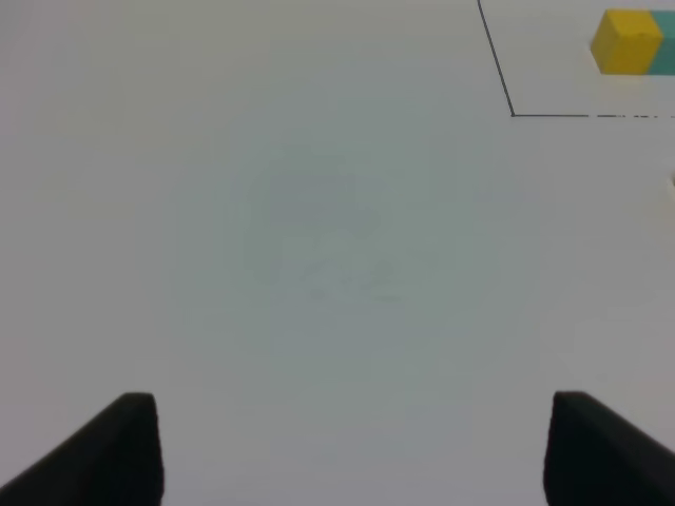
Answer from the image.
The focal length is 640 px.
[request] Depth reading at pixel x=143, y=310? [centimeters] Reply in plain English.
[reply] Roughly 38.1 centimetres from the viewpoint.
[request] What is the distance between the camera and pixel x=80, y=471? [centimeters] Reply in plain English.
[reply] It's 9.5 centimetres away.
[request] Which object has the greater depth, pixel x=246, y=452 or pixel x=602, y=124? Reply in plain English.
[reply] Probably pixel x=602, y=124.
